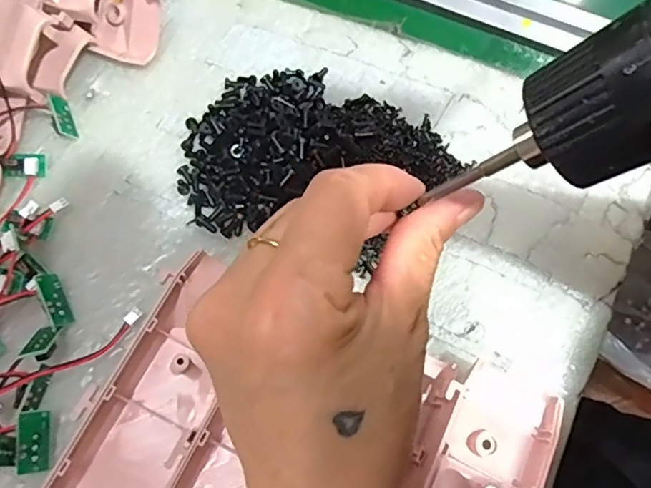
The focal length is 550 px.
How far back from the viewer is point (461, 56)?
14.40 inches

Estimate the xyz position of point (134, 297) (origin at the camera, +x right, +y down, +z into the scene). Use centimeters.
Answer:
(-10.7, 3.0, 31.0)

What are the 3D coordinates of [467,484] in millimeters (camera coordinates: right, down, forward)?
(68, 115, 264)

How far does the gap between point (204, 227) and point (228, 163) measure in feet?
0.13

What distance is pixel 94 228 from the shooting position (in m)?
0.33

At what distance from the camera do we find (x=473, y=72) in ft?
1.18

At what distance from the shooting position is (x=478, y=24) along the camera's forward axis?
15.23 inches

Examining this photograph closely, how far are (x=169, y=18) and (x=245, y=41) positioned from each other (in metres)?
0.06

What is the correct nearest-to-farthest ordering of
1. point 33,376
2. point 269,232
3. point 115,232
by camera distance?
point 269,232 → point 33,376 → point 115,232

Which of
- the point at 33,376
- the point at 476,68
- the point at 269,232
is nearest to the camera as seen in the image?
the point at 269,232

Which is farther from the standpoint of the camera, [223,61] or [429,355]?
[223,61]

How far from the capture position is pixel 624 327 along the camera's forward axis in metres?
0.95

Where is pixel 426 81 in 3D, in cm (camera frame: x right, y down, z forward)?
(6.6, -10.6, 35.8)

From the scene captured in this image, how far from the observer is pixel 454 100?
0.35 metres

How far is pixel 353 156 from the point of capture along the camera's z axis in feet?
1.03

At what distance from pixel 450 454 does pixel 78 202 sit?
0.26 m

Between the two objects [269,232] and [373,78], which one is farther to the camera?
[373,78]

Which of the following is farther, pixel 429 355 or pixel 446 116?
pixel 446 116

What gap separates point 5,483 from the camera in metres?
0.28

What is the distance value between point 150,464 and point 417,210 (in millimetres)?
193

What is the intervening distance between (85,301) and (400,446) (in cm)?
21.9

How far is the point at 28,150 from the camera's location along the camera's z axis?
0.35 metres

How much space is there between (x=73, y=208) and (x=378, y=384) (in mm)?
255
